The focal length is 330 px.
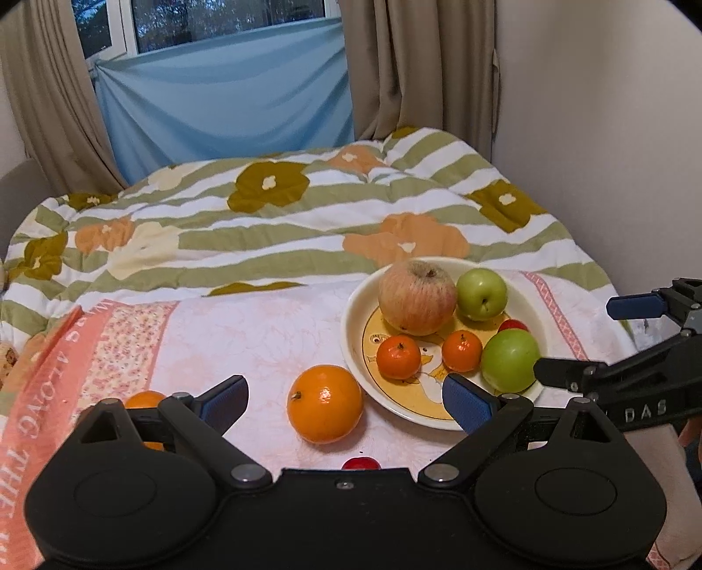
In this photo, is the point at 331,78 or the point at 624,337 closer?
the point at 624,337

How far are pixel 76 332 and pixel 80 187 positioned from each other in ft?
4.335

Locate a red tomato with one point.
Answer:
(361, 463)

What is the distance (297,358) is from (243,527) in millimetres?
266

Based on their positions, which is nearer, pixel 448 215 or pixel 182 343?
pixel 182 343

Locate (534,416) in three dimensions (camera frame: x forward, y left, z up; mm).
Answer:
(88, -60, -36)

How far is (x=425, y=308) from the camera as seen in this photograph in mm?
269

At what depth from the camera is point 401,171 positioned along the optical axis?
968mm

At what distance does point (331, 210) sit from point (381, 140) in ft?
1.986

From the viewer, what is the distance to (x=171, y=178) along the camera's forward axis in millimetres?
1052

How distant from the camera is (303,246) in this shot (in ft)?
2.386

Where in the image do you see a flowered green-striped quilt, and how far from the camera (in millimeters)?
(263, 228), 788 millimeters

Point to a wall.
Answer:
(614,132)

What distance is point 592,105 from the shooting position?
0.622 metres

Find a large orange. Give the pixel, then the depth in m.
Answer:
[325,410], 0.222 m

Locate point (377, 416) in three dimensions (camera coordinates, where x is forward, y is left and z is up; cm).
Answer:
(26.2, -2.7, -9.3)

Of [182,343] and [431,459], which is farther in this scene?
[182,343]

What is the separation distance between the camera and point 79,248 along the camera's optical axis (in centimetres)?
77.0

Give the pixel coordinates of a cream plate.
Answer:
(356, 316)

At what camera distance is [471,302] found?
295 millimetres

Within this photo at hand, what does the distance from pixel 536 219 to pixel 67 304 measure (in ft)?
4.244

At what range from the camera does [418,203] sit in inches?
31.60
